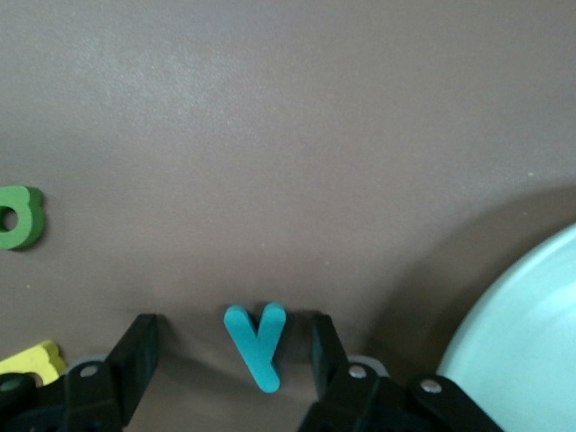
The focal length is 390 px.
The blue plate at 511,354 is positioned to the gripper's right.
